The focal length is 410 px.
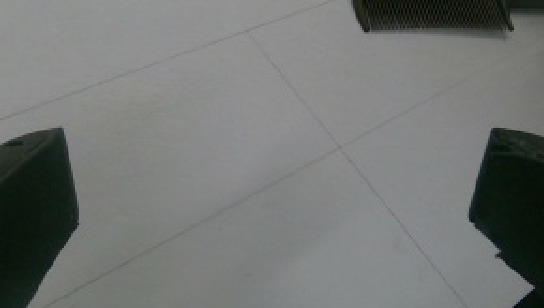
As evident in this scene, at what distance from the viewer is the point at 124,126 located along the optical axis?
0.20 meters

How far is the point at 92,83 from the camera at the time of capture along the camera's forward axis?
0.21 meters

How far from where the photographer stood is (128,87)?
21.3 centimetres

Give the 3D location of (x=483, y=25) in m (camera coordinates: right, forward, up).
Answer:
(0.144, 0.292, 0.087)

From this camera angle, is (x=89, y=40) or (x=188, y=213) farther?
(x=89, y=40)

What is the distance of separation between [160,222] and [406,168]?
0.13 m

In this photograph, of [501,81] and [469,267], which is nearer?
[469,267]

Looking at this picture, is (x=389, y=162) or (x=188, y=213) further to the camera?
(x=389, y=162)

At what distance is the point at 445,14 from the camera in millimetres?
290

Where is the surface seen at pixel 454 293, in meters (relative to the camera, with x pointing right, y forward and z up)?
(0.085, 0.189, -0.065)

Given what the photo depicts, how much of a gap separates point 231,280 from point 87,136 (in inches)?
3.89

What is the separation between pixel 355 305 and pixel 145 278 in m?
0.09

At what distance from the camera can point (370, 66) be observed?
25.4 centimetres

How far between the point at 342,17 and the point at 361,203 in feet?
0.43

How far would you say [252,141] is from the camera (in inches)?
8.29

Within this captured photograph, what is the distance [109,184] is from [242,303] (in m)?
0.08

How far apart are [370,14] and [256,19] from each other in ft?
0.26

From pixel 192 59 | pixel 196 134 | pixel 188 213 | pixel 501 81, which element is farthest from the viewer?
pixel 501 81

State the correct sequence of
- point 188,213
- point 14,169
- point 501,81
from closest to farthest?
point 14,169 < point 188,213 < point 501,81

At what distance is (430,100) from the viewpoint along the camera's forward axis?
24.9 centimetres

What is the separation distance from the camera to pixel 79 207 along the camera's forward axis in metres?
0.17

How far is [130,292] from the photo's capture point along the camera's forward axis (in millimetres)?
161

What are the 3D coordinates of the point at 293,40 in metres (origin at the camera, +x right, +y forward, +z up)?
(0.013, 0.253, 0.069)
